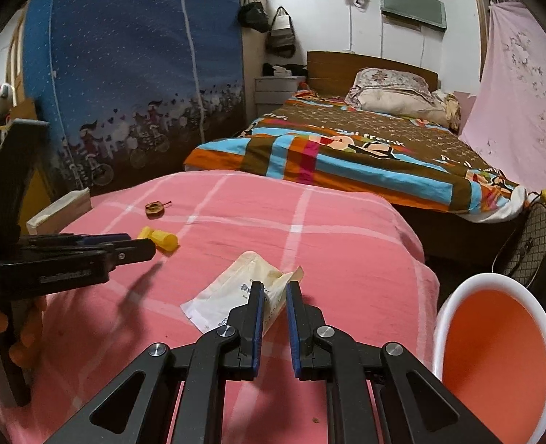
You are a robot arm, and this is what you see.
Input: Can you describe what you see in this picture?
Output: A black gripper reaches toward a crumpled pale item on a pink-covered table, with another black device at the left, an orange-lined white container at the right, and a bed with a colourful striped cover behind.
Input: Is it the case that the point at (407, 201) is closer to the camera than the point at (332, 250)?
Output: No
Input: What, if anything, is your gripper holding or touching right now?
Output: My black gripper fingers are at a crumpled white and cream item on the table, and seem to be touching it.
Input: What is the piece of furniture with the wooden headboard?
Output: A bed
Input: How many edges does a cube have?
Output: Twelve edges
